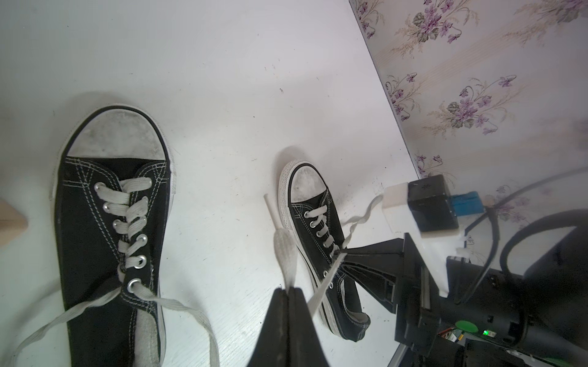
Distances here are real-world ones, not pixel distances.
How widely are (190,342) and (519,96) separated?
2.268ft

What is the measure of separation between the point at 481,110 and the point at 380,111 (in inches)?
8.85

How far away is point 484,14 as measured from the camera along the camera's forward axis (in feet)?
1.358

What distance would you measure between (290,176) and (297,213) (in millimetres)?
49

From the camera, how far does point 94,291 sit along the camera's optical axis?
170mm

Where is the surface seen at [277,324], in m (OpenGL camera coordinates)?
(-0.004, -0.046, -0.070)

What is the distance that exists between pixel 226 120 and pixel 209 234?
141mm

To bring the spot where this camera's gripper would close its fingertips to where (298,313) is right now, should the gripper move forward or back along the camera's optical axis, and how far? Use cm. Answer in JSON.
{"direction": "back", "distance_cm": 2.0}

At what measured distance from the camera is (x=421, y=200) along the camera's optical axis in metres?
0.154

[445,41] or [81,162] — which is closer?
[81,162]

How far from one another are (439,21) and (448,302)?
1.828ft

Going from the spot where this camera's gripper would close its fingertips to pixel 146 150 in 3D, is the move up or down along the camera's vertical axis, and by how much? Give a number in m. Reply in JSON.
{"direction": "up", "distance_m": 0.078}

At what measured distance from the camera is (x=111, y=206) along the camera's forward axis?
0.177 meters

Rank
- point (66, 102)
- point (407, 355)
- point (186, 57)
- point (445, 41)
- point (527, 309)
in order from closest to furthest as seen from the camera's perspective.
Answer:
point (527, 309)
point (66, 102)
point (186, 57)
point (407, 355)
point (445, 41)

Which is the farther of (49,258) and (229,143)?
(229,143)

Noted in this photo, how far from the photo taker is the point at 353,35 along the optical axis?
474 mm

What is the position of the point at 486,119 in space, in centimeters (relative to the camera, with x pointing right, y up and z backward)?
(44.7, 13.1, -46.8)

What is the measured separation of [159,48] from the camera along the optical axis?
0.252 m

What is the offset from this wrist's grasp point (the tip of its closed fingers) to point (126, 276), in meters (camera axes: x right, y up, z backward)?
(-0.129, -0.021, -0.067)

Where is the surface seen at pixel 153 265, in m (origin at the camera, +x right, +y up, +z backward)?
(-0.123, -0.072, -0.185)

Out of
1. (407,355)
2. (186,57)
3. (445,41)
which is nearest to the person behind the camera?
(186,57)

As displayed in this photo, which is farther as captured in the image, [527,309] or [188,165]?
[188,165]

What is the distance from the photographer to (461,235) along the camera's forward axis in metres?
0.148

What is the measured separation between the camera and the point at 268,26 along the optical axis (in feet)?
1.131

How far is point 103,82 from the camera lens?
0.218 metres

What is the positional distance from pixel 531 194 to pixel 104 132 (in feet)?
2.488

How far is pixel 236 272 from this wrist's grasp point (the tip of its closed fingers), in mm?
184
